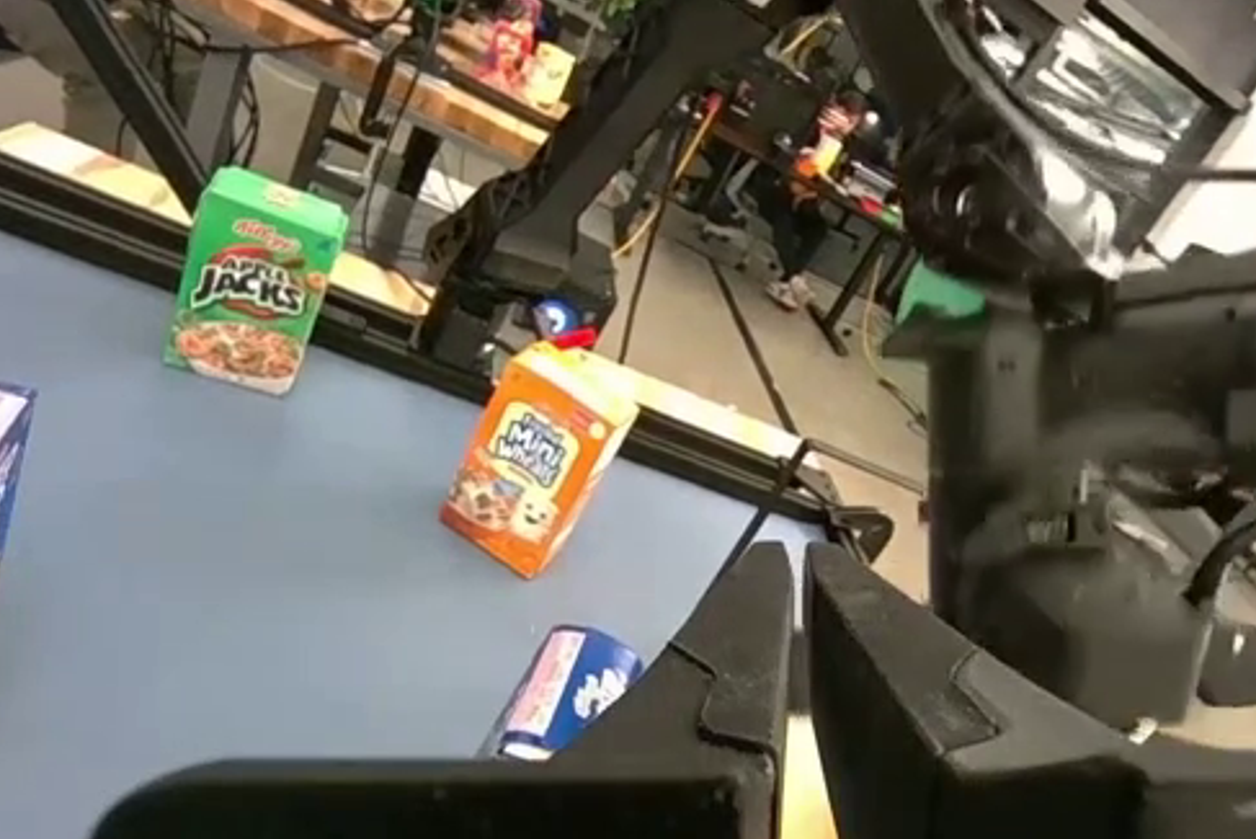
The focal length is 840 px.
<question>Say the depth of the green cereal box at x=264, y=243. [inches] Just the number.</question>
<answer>20.1</answer>
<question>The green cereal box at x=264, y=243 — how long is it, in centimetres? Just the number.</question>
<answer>12.9</answer>
